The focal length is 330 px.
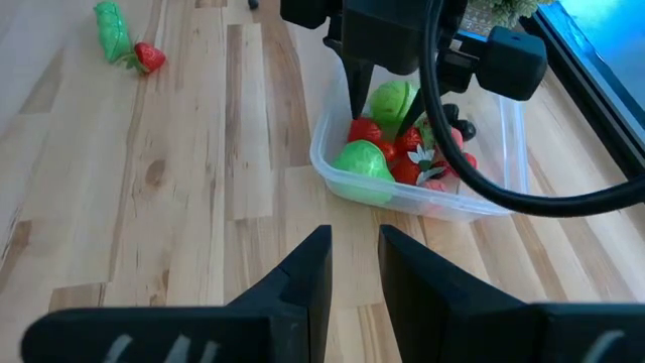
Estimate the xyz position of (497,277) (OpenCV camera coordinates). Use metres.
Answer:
(0.146, 0.080, 0.278)

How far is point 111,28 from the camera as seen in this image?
0.369m

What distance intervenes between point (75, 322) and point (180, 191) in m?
0.281

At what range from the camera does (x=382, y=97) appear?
13.14 inches

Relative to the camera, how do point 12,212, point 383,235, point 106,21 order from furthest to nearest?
1. point 106,21
2. point 12,212
3. point 383,235

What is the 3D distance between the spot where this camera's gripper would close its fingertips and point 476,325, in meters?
0.061

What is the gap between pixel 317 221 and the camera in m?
0.292

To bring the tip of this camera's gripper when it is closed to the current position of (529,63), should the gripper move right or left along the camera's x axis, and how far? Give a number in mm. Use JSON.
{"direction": "right", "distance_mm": 128}

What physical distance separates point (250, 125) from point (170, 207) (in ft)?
0.364

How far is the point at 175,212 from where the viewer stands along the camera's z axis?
0.286 m

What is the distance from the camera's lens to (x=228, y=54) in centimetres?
38.3

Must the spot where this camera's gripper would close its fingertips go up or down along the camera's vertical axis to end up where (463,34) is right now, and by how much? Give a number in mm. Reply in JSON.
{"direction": "up", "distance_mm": 133}

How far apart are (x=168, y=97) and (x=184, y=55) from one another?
0.064m

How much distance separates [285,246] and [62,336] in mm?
246

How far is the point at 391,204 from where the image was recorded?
0.293 m

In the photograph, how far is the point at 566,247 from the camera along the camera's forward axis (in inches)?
11.67

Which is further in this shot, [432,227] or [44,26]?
[44,26]

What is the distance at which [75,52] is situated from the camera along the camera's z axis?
0.368 m

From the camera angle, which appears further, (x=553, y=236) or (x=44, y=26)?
(x=44, y=26)

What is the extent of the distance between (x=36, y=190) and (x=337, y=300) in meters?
0.280

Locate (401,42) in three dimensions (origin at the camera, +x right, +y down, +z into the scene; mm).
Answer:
(41, -77, 179)

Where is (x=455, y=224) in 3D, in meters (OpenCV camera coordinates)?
(0.118, 0.037, 0.301)

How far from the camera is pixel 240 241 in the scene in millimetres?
278

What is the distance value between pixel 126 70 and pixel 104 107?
0.055m

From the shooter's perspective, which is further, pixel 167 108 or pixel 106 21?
pixel 106 21

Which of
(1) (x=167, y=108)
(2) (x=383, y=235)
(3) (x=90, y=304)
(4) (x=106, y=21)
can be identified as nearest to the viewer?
(2) (x=383, y=235)

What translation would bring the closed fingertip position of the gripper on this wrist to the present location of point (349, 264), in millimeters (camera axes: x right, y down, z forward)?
(9, 49, 166)
